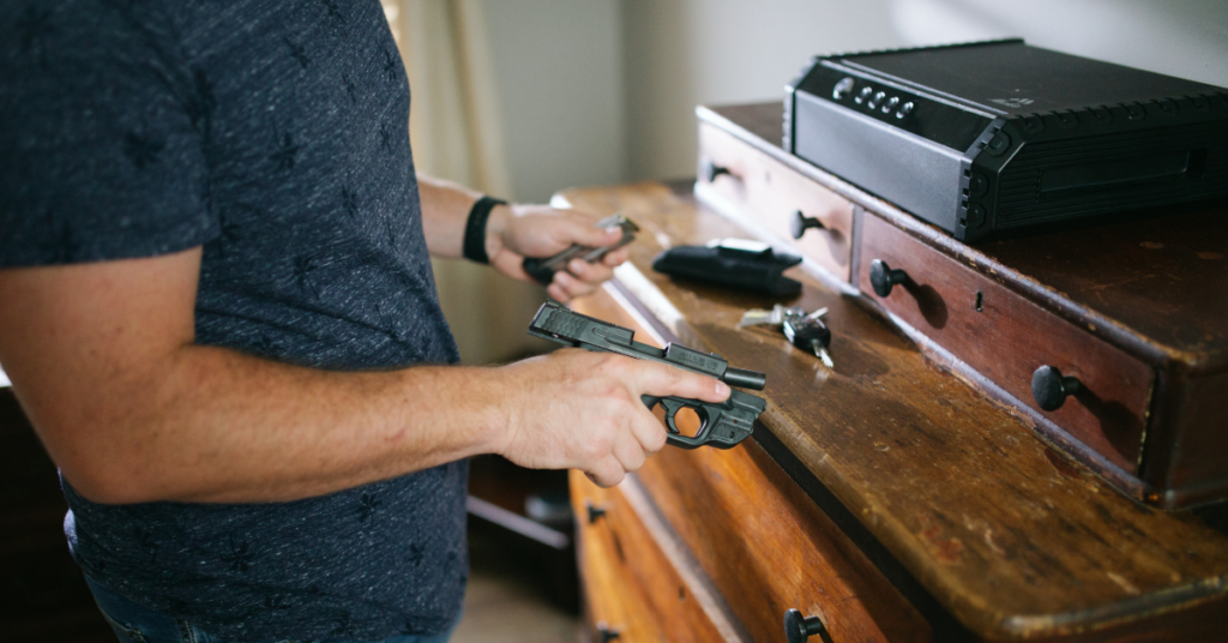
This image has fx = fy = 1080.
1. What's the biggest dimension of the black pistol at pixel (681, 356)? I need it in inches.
6.6 inches.
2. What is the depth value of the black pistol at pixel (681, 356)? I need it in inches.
29.4 inches.
